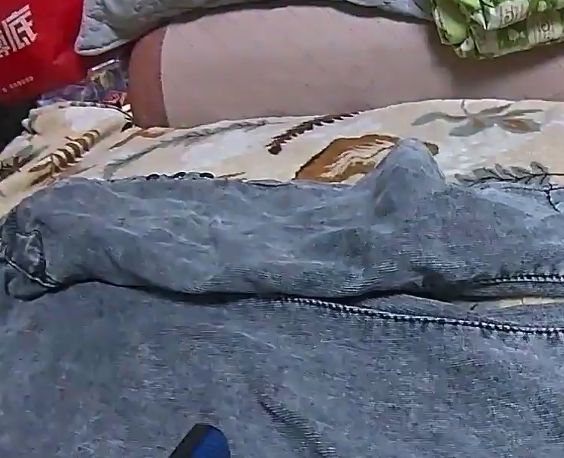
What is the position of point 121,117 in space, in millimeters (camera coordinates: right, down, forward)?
(-280, -188, 746)

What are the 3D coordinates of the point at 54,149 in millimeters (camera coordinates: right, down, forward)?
(-376, -134, 688)

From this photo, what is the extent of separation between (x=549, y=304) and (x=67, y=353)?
0.299 metres

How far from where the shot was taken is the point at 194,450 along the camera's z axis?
0.322ft

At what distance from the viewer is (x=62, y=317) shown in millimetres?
314

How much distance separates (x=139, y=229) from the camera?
0.336 metres

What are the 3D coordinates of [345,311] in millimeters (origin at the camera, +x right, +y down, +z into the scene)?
(36, 47, 260)

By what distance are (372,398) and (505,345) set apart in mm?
74

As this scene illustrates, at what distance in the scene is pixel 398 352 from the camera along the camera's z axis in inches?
8.96

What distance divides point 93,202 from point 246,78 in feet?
1.282

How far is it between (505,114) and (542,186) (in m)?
0.217

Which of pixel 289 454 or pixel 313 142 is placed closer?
pixel 289 454

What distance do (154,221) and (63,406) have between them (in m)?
0.158

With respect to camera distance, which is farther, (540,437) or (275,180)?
(275,180)

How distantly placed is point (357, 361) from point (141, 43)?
27.64 inches

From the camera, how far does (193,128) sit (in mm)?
675

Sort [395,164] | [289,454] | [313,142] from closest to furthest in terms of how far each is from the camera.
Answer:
1. [289,454]
2. [395,164]
3. [313,142]

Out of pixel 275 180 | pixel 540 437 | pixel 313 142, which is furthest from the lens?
pixel 313 142

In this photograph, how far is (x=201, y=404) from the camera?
22.8cm

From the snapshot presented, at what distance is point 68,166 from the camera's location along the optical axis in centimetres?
64.0

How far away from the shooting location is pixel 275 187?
0.419 m

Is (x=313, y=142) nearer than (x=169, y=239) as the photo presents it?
No

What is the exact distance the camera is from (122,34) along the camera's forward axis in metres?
0.730
